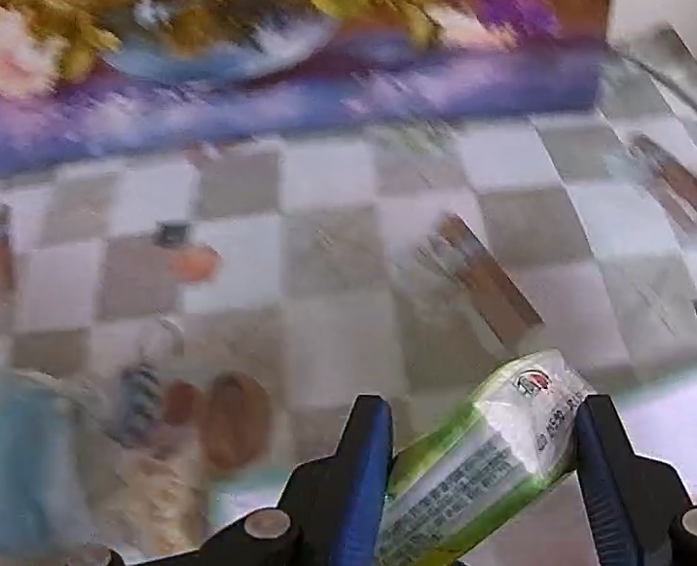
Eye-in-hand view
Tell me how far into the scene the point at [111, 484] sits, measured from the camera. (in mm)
approximately 289 mm
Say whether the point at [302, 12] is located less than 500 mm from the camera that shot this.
yes
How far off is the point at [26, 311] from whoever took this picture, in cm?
approximately 35.6 cm
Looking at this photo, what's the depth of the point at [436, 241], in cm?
approximately 35.8 cm
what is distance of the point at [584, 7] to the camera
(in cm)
approximately 36.8 cm
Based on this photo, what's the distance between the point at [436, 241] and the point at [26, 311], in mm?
approximately 273 mm
